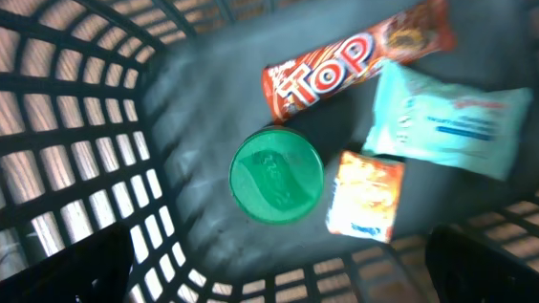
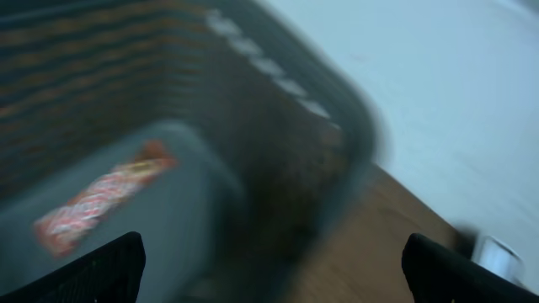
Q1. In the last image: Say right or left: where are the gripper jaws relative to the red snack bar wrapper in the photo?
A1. right

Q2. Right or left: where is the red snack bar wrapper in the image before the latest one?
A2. right

